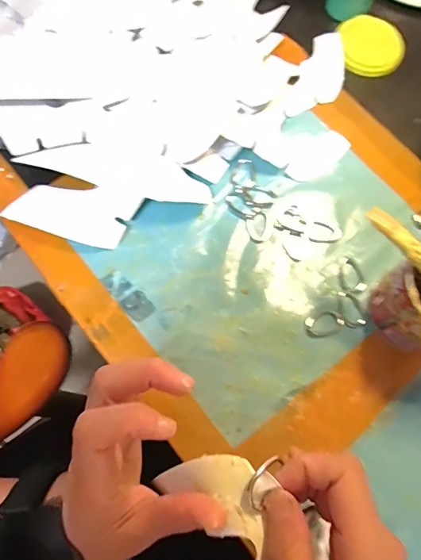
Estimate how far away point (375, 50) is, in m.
0.41
